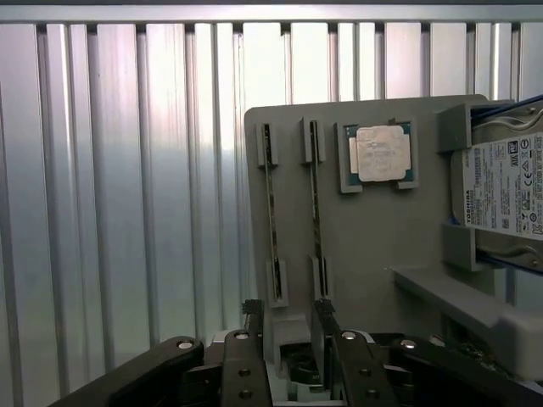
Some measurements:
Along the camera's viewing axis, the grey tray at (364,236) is 11 in out.
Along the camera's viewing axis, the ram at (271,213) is 11 in out.
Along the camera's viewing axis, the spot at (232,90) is 11 in out.
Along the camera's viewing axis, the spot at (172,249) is 11 in out.
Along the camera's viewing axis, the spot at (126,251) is 11 in out.
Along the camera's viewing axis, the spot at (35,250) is 11 in out.
